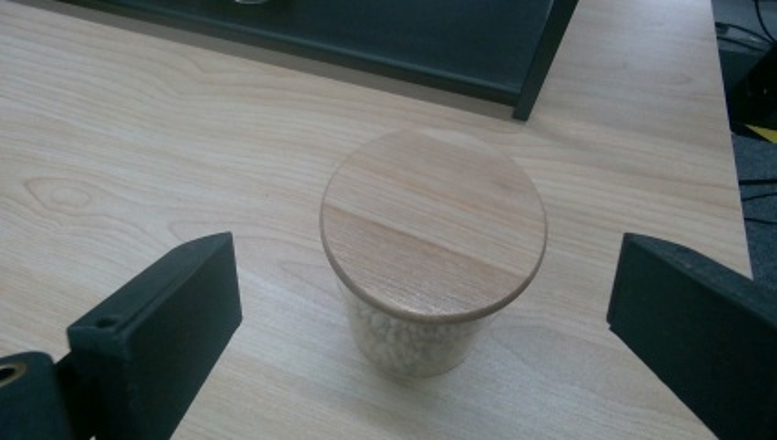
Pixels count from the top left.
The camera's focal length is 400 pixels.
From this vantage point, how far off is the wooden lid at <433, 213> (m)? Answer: 0.118 m
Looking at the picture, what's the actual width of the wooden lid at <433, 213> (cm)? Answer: 6.4 cm
